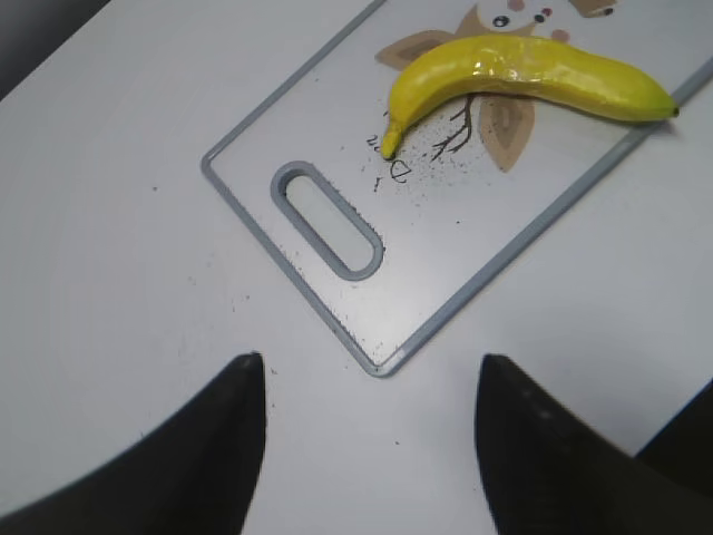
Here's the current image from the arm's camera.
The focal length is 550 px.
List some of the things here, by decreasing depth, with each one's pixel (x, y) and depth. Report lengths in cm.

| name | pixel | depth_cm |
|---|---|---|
| white cutting board | [440, 221] | 37.9 |
| yellow banana | [548, 69] | 35.4 |

